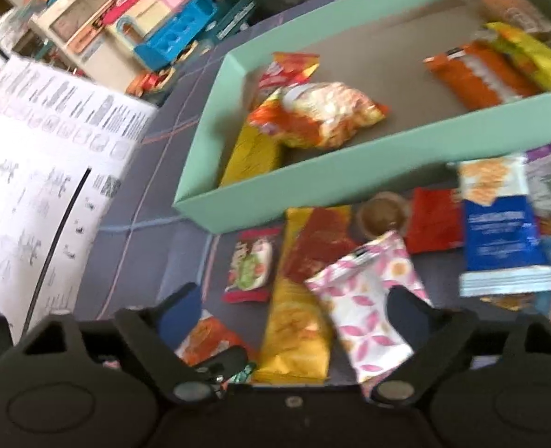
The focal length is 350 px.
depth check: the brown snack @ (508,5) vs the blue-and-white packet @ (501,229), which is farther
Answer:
the brown snack
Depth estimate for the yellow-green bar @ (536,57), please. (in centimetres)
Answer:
16.7 centimeters
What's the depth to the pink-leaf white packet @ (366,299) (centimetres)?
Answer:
19.1 centimeters
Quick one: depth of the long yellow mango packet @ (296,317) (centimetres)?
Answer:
22.3 centimeters
